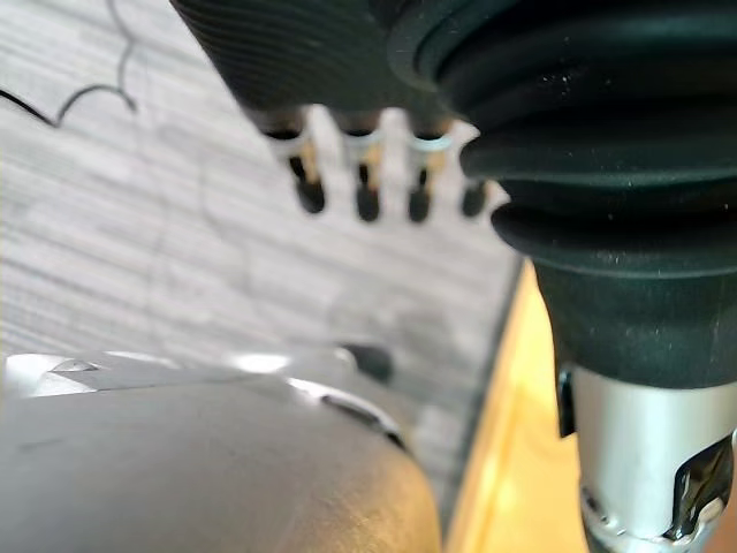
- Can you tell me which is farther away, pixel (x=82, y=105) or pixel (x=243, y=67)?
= pixel (x=82, y=105)
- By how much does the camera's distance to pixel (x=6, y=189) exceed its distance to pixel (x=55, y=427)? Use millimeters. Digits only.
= 422
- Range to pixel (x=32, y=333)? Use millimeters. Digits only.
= 481
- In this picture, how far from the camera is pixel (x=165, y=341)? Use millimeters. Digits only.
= 511
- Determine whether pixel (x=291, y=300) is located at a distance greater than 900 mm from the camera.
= No
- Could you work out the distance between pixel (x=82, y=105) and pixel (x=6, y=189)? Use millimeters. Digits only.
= 170
